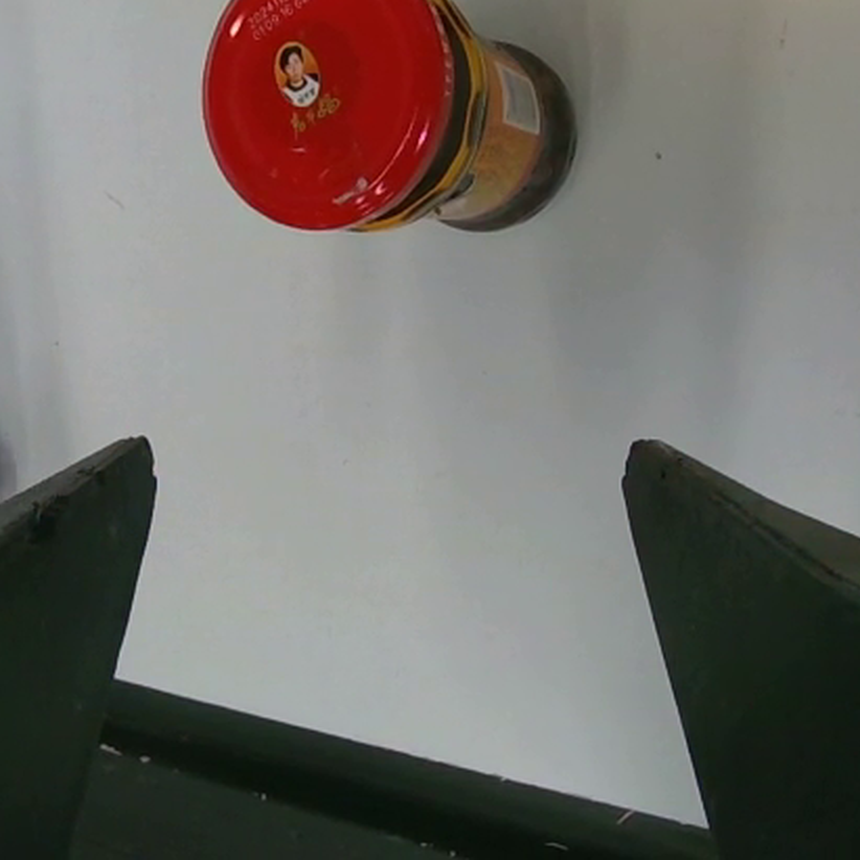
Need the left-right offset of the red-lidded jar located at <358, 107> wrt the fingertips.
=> Approximately 0.7 cm left.
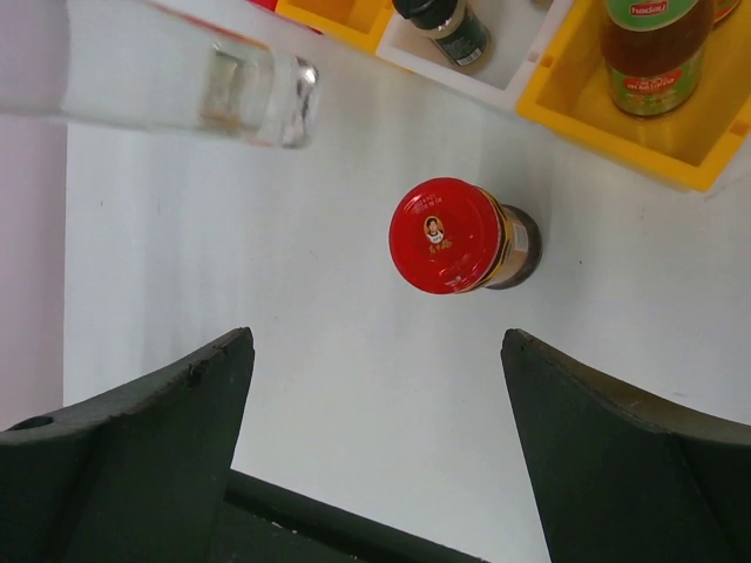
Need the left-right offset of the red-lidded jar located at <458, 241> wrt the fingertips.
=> Approximately 4.3 cm right.
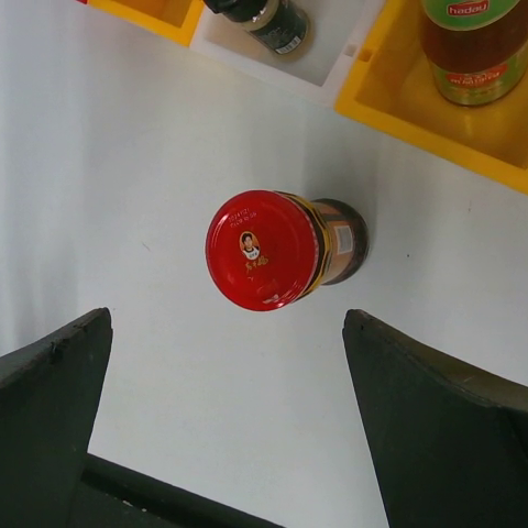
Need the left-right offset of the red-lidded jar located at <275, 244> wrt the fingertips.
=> Approximately 2.5 cm right.
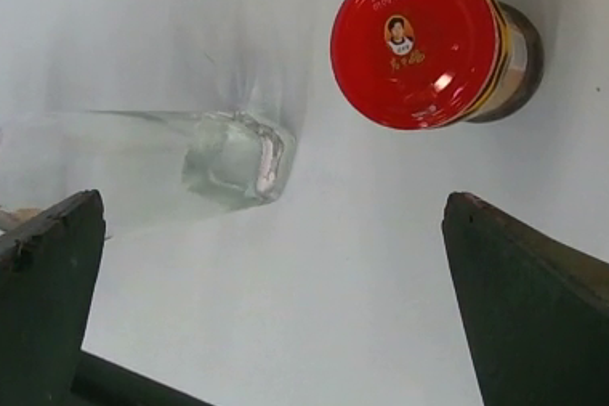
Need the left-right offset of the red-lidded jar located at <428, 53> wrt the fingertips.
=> Approximately 5.8 cm right.
